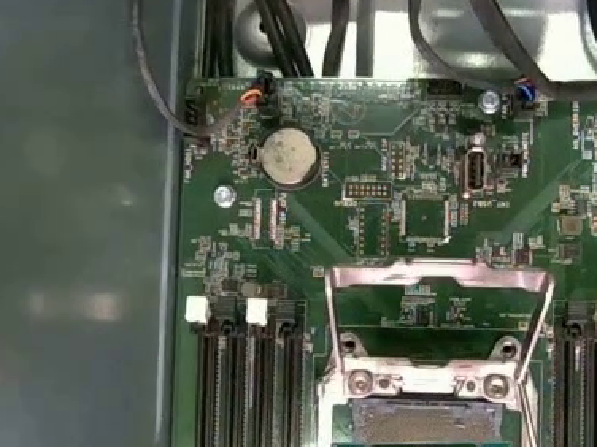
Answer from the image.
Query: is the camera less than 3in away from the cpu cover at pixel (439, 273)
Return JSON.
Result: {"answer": false}
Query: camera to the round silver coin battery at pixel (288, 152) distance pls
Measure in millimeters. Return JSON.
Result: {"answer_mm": 224}
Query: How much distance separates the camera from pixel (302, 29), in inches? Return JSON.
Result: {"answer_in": 10}
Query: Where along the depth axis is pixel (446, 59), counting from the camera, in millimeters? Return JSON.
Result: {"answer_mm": 237}
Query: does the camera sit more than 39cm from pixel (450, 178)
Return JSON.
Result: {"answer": false}
